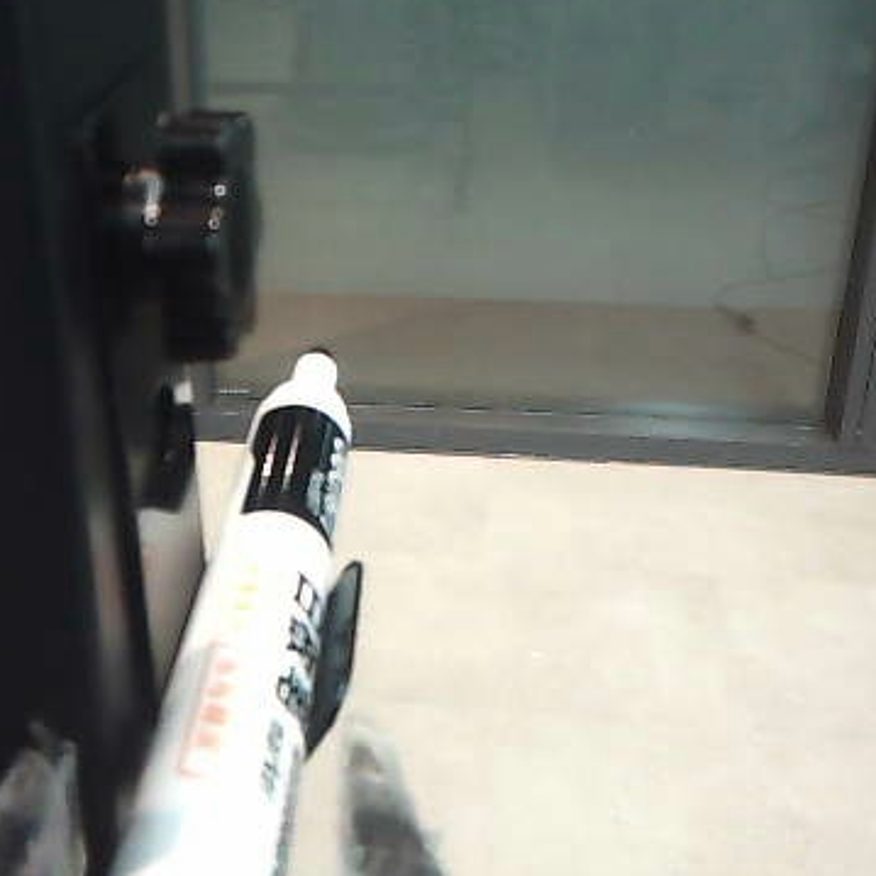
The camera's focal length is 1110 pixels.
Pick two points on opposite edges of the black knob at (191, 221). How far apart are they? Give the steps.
Physical size: about 2.2 cm
Edge pixels: (191, 111), (191, 359)
Size in the image = 359 - 111 = 248 px
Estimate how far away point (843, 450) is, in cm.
180.6
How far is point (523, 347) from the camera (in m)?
1.821
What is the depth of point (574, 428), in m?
1.828
